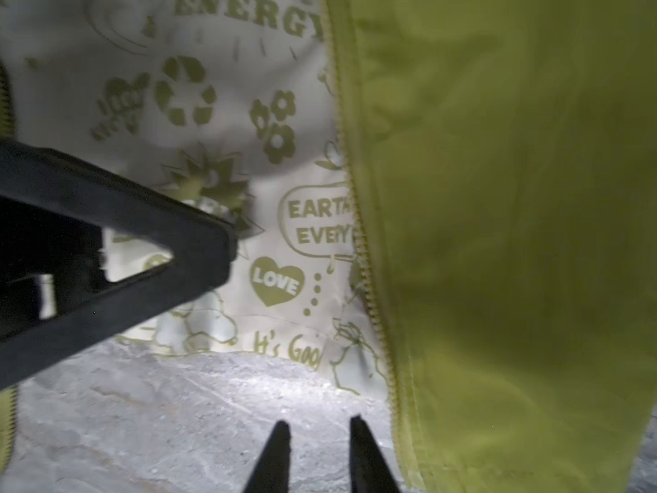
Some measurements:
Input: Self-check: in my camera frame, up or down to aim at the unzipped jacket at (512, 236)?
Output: It has to go up to point at the unzipped jacket at (512, 236).
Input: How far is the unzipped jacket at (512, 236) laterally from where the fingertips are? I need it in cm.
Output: Just about 8.5 centimeters to the right.
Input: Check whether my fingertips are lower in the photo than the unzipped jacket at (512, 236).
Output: Yes.
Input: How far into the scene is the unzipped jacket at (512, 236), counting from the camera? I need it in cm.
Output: Looks like 13.1 centimeters.
